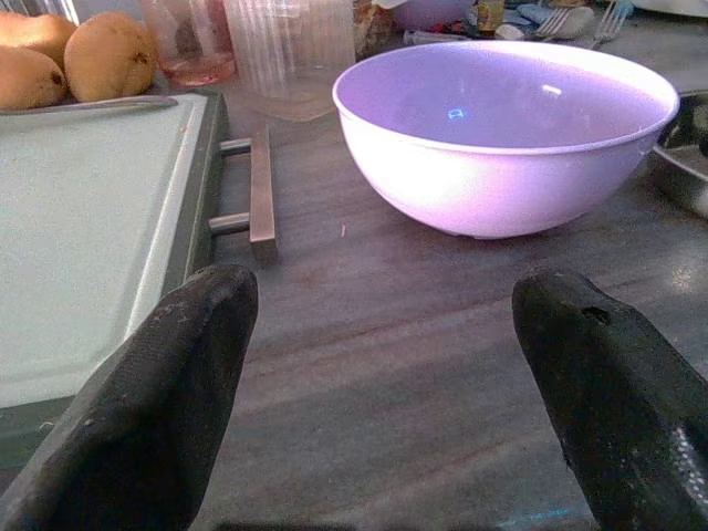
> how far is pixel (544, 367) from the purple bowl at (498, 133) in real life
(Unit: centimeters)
Approximately 18.5cm.
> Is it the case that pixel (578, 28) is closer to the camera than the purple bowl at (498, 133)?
No
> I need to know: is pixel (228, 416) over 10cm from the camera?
No
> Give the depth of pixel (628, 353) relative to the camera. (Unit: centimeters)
Its depth is about 6.5cm.
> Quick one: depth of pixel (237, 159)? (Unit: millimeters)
That's 269mm.
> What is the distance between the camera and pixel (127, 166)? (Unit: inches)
It's 9.5in away.
